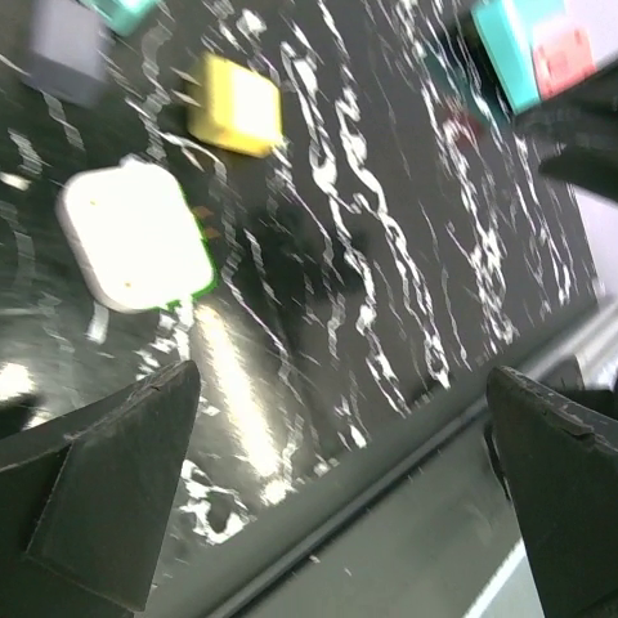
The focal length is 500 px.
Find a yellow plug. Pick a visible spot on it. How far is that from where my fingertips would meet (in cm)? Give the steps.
Where the fingertips would meet: pixel (343, 379), depth ~ 14.9 cm
Yellow plug: pixel (237, 115), depth ~ 27.5 cm
Ahead = object depth - fingertip depth = 27.5 - 14.9 = 12.6 cm
Right of the fingertips ~ -6.0 cm
Down from the fingertips ~ -12.8 cm
Distance = sqrt(ahead**2 + right**2 + down**2) = sqrt(12.6**2 + (-6.0)**2 + (-12.8)**2) = 18.9 cm
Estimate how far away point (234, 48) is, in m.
0.315
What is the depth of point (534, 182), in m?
0.581
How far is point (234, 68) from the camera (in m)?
0.278
